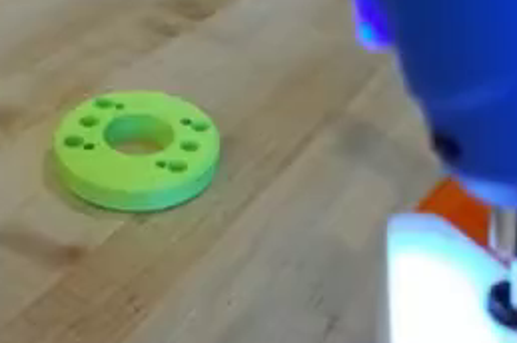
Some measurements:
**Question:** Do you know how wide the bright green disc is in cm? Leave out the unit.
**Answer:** 8.7

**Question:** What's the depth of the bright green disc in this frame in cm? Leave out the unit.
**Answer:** 43.1

